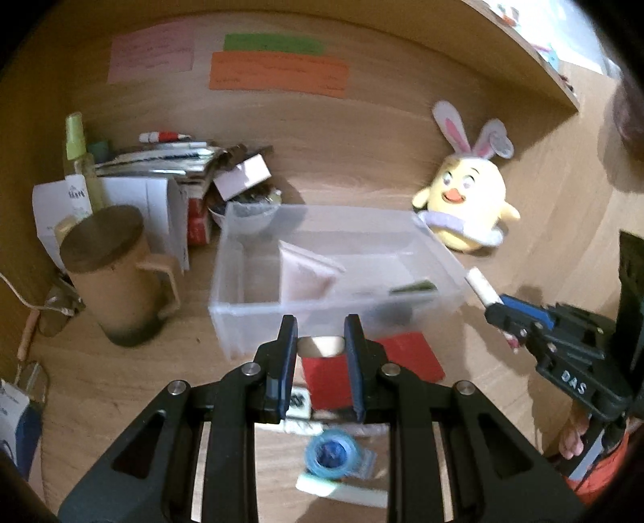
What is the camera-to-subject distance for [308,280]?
0.458 feet

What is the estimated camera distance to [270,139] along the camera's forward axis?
0.346 metres

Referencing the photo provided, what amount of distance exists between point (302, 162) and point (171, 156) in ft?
0.702

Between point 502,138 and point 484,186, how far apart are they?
0.134m

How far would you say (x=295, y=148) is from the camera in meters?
0.364

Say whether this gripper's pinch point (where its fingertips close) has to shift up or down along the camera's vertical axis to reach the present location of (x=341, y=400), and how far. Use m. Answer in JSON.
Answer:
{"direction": "down", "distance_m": 0.072}

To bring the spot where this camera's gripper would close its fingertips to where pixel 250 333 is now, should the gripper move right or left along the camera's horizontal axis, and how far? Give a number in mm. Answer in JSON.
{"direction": "left", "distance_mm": 57}

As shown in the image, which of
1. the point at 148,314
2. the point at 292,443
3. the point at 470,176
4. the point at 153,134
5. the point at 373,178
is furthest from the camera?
the point at 373,178

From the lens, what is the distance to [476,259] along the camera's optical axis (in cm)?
41.6

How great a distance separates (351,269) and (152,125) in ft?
1.228

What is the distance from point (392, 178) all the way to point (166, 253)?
399mm

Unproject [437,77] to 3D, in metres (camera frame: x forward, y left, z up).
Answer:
(0.321, -0.209, 0.331)

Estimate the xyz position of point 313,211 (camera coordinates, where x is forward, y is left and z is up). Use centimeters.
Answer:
(30.5, 1.1, 6.2)

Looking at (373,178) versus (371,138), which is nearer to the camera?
(371,138)

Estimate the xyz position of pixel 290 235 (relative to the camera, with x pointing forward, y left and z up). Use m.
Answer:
(0.324, 0.042, 0.033)

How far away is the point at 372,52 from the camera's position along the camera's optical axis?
282 millimetres

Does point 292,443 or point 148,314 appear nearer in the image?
point 292,443

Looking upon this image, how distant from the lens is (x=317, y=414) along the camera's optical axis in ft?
0.587

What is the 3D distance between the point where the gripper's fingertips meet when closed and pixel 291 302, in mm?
53

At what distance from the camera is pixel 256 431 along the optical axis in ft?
0.523

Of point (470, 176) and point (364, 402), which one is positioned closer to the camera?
point (364, 402)

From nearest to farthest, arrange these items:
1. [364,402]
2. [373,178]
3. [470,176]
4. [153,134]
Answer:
[364,402] → [153,134] → [470,176] → [373,178]

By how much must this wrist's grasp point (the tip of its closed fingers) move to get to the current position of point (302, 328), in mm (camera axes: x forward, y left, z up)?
(69, 16, -22)

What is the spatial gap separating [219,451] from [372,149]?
443 mm

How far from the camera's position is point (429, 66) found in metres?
0.305

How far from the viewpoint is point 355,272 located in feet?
1.086

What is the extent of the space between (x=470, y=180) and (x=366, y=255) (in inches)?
8.77
